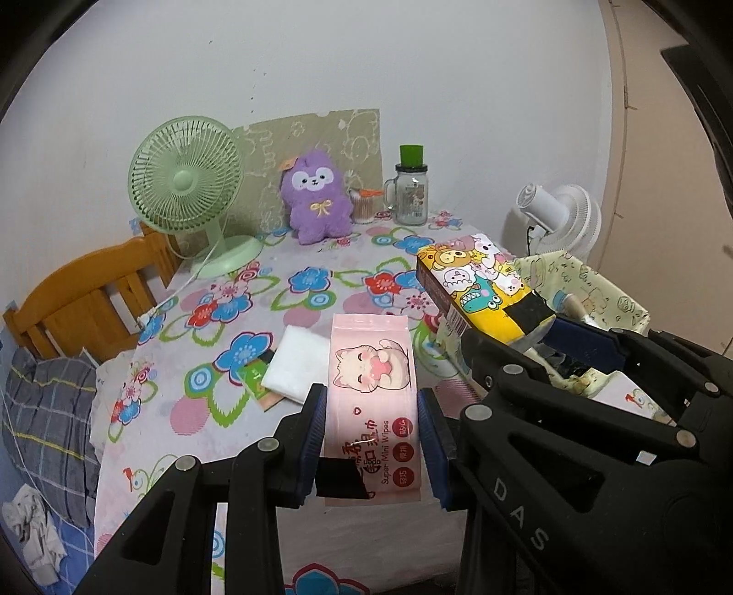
Find the distance between pixel [280, 353] and the flowered tablecloth located at [293, 293]. Report lengths in meters.
=> 0.192 m
Out of the flowered tablecloth located at [293, 293] and pixel [218, 350], which is closer in?
=> pixel [218, 350]
Compare the depth of pixel [598, 354] and pixel [407, 543]. Which is farther?
=> pixel [407, 543]
From the camera's point of view, is pixel [280, 353] or the pink wipes pack located at [371, 380] farther away?
=> pixel [280, 353]
Next, the distance between the pink wipes pack located at [371, 380] and pixel [407, 543]. Report lengths in meters.
=> 0.153 m
Need depth of pixel [513, 346] from the camera. Report lengths in meters.
=> 0.124 m
Give me the range from the camera to pixel [450, 276]. Report lengths in meters.
=> 0.144 m
Need depth of pixel [452, 374] from the camera. Report lengths in meters.
=> 0.294 m
